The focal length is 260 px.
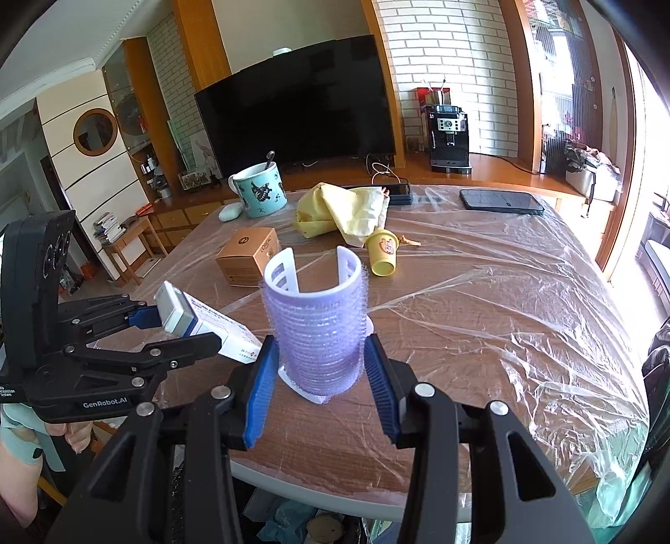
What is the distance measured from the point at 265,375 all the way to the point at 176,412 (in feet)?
0.121

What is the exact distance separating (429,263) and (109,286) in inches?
124.90

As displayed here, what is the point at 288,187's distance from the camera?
141.4 centimetres

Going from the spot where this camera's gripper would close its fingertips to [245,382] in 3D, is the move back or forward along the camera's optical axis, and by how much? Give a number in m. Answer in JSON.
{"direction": "back", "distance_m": 0.045}

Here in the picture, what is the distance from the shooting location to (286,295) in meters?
0.087

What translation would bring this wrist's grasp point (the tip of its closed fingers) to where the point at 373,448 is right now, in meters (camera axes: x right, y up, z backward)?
(0.033, -0.074, -0.013)

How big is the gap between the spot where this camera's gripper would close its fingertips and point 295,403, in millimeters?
79

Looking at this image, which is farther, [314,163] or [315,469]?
[314,163]

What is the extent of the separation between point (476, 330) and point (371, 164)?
4.300ft

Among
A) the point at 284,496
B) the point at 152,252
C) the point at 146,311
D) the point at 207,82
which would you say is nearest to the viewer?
the point at 284,496

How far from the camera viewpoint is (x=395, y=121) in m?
1.137

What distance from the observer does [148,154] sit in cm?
201.3

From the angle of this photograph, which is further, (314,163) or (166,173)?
(166,173)

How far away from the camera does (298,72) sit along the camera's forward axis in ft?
3.490

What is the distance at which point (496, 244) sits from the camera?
260mm

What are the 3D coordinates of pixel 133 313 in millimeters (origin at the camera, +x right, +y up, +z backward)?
(-150, -25, -163)

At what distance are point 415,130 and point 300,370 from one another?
1.774 metres

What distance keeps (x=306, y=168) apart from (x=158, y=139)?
5.186ft

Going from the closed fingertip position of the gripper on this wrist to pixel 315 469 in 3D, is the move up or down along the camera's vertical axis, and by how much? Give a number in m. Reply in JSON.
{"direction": "down", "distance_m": 0.089}

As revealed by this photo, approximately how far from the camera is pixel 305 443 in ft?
0.507

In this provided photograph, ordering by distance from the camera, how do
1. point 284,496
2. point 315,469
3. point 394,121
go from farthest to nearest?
point 394,121 → point 315,469 → point 284,496

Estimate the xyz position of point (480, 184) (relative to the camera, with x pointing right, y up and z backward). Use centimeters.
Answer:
(77.5, 47.7, -103.0)

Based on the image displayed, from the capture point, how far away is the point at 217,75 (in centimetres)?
131.3

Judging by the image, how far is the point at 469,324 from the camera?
194 millimetres

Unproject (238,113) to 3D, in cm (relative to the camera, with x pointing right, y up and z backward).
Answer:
(-53.5, 106.7, -132.5)

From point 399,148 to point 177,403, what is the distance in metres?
1.451

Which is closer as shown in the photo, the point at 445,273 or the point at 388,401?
the point at 388,401
